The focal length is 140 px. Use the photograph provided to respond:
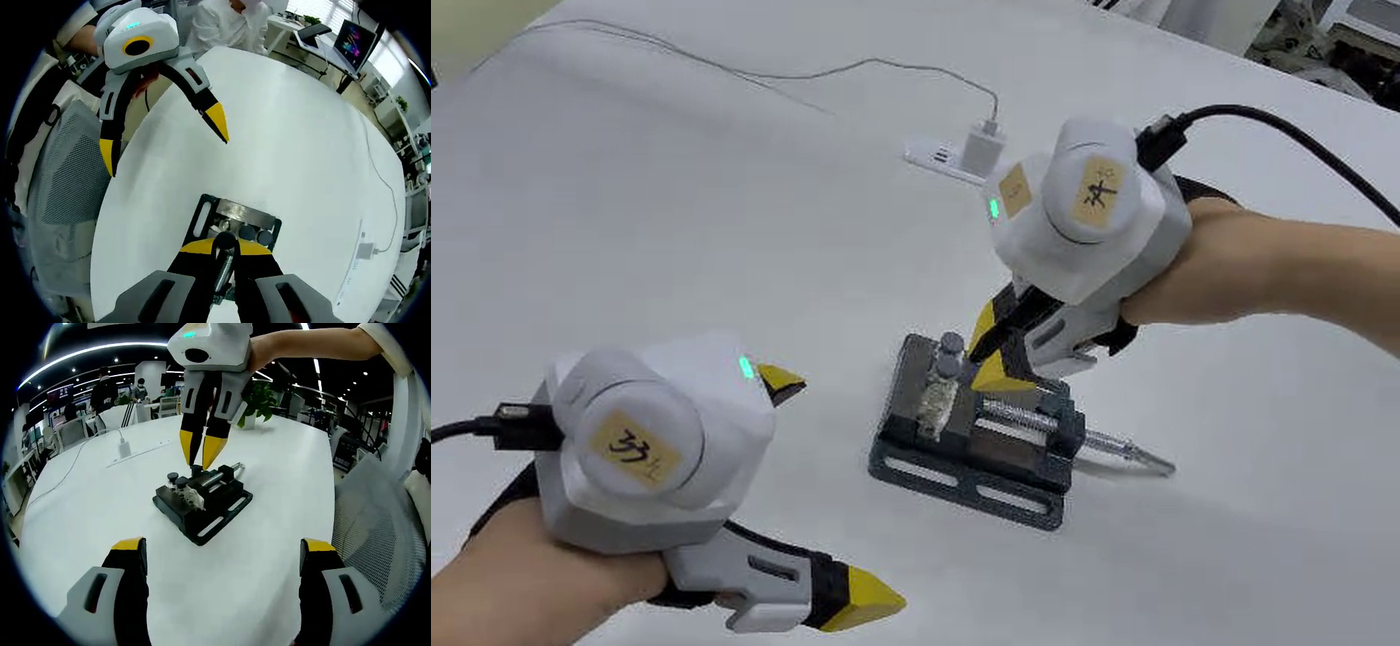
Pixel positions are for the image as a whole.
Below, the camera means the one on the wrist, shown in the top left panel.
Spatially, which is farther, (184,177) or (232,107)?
(232,107)

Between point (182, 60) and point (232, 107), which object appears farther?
point (232, 107)

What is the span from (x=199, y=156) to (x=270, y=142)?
5.38 inches

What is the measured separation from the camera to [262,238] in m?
0.146

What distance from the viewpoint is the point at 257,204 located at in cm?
22.1

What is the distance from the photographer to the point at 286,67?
0.359m

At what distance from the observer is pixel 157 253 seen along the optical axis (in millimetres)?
187

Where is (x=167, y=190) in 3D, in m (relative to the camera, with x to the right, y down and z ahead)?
(-0.089, 0.031, 0.219)

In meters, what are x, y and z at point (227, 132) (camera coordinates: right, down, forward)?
(0.006, -0.045, 0.162)

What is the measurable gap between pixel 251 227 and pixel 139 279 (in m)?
0.221

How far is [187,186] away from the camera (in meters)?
0.223

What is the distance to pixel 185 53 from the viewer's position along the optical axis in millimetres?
117

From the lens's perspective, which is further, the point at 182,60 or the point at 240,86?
the point at 240,86

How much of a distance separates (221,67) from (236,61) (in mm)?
62

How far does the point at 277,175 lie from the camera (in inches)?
9.37

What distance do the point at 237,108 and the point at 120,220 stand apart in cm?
31.6

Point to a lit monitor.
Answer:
[353,40]

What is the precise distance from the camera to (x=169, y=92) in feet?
0.934
